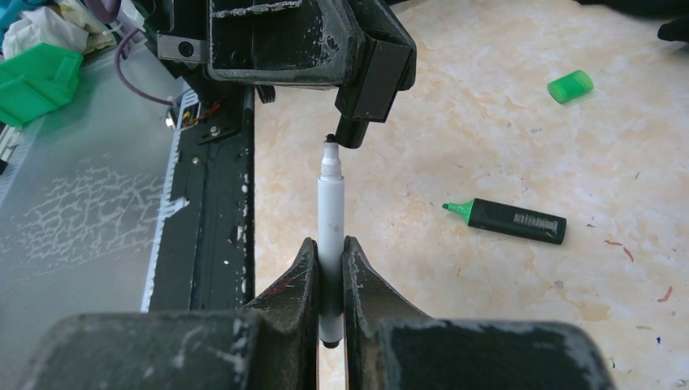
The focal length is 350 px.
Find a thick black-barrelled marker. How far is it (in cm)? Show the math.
Position in the image: (496, 217)
Opposite edges: (501, 233), (507, 205)
Size in pixels = √((507 - 501)² + (233 - 205)²) = 29 px
True size ≈ 2.5 cm
Distance = focal length × true size / size in pixels = 350 × 2.5 / 29 = 30.2 cm
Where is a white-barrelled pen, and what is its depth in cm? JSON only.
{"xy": [331, 180], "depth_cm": 11.5}
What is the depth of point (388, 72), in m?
0.09
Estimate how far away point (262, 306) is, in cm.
7.9
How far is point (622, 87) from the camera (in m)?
0.34
